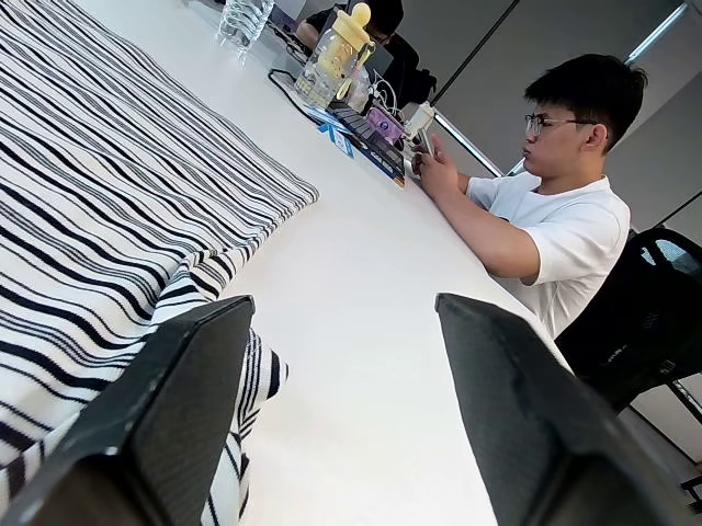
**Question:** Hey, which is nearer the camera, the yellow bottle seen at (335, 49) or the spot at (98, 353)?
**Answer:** Going with the spot at (98, 353).

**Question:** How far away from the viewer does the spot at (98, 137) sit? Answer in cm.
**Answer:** 19.8 centimeters or so.

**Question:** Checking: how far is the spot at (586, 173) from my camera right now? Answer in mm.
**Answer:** 747 millimeters.

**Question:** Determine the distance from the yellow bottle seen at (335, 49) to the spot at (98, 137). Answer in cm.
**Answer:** Around 58.0 centimeters, point to point.

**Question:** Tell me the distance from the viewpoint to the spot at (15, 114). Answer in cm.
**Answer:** Looks like 16.7 centimeters.

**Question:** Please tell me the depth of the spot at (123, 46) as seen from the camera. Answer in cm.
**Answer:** I'd estimate 29.8 centimeters.

